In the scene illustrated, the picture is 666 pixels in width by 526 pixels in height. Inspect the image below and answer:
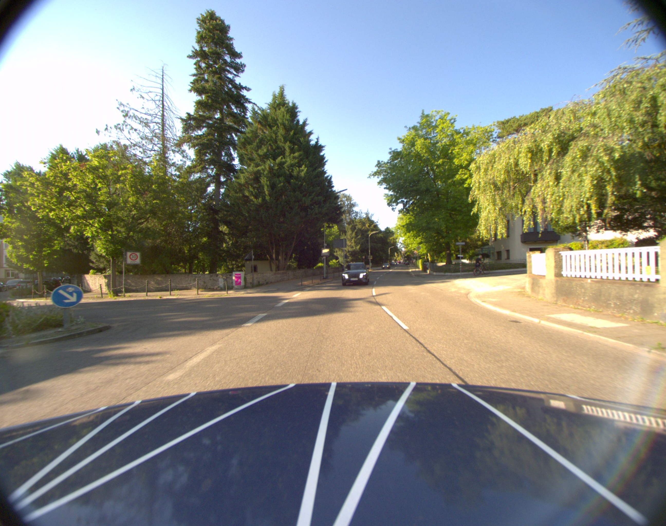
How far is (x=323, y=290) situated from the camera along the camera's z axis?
49.0 feet

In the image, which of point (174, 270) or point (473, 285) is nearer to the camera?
point (473, 285)

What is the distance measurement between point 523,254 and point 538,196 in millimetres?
20960

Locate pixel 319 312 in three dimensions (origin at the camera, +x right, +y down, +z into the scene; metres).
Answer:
(-0.53, 1.64, 8.22)

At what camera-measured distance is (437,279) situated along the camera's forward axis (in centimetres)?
2318

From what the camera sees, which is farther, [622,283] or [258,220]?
[258,220]

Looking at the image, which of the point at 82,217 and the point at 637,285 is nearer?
the point at 637,285

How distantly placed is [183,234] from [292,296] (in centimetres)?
1333

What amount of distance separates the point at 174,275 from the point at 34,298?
12825 mm

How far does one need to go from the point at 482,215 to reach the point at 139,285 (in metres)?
24.8

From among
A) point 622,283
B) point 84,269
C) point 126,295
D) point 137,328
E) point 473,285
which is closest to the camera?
point 622,283

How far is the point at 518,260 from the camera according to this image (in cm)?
2351

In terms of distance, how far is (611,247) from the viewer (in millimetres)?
19308

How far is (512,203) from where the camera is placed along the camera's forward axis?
30.3 ft

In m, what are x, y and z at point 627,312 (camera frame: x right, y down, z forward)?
(7.03, 1.13, 5.60)

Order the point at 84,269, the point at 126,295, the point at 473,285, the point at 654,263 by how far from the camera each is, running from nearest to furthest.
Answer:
the point at 654,263 < the point at 473,285 < the point at 126,295 < the point at 84,269

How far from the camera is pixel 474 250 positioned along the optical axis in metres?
37.3

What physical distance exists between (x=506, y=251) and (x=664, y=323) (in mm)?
24774

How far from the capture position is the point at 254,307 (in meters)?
10.0

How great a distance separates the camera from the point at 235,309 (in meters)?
9.74

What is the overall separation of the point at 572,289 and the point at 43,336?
15061 mm

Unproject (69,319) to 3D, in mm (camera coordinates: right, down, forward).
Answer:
(-8407, 1709, 7419)

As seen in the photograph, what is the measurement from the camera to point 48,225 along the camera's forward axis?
1922cm
